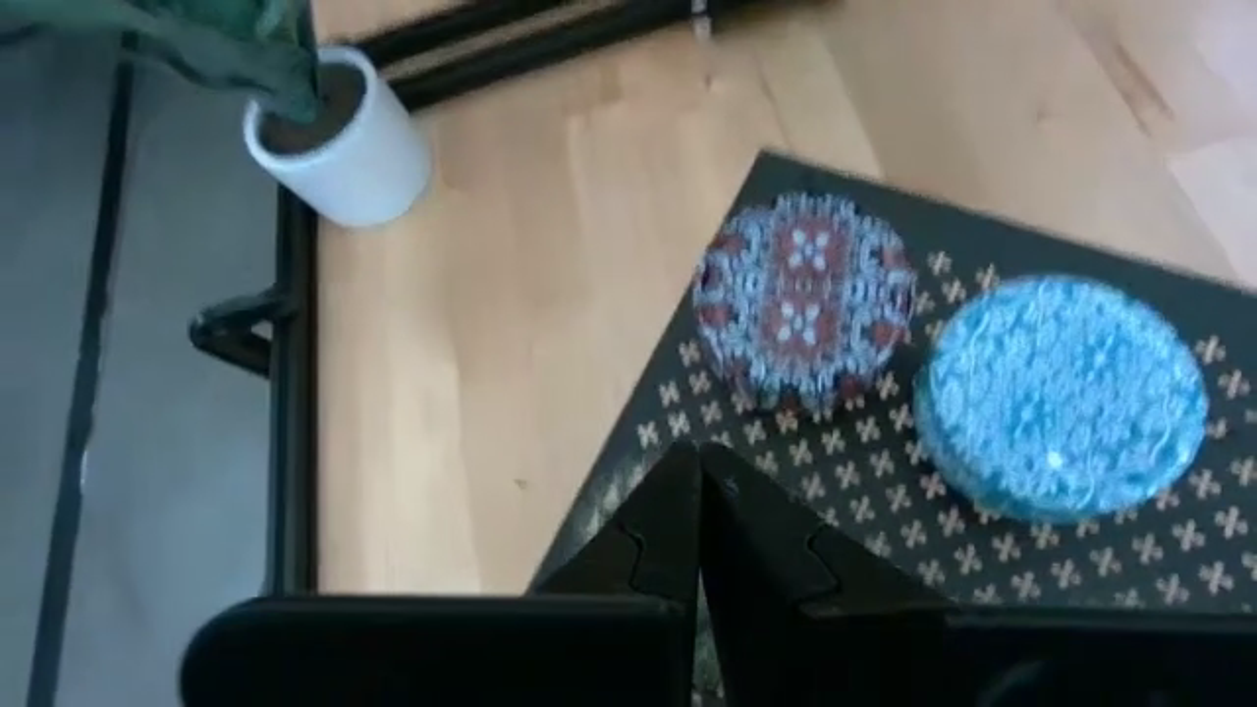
Does the purple holder measure wider than 3 cm across?

yes

What's the distance from my viewpoint to the purple holder?

17.7 cm

